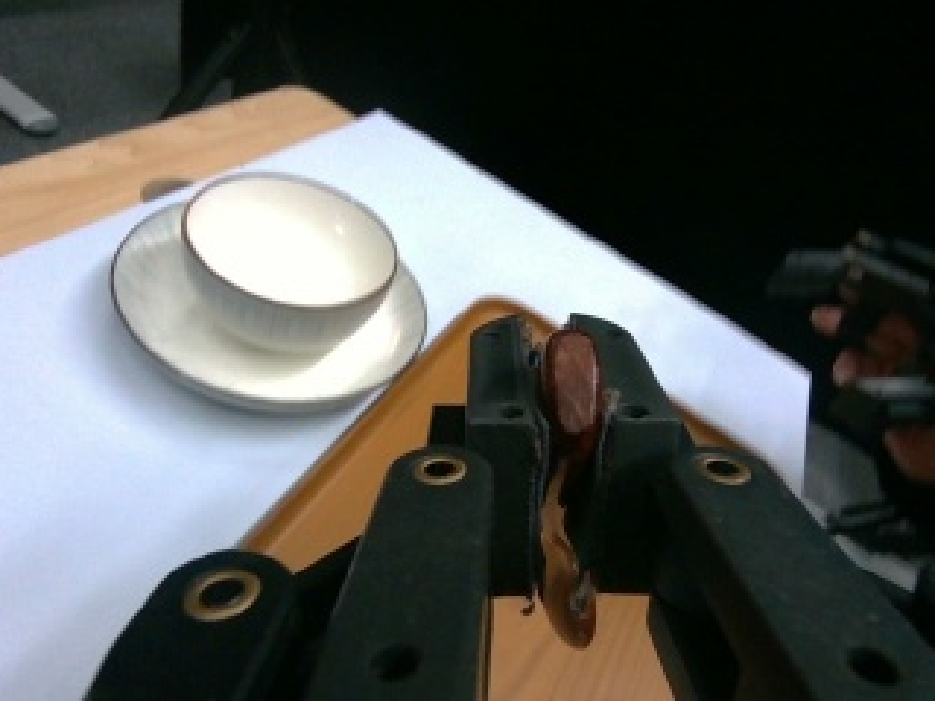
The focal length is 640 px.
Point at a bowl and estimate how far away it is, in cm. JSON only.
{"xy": [290, 246], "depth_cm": 39.0}
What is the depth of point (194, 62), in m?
1.451
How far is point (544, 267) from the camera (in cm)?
55.9
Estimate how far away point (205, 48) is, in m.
1.437
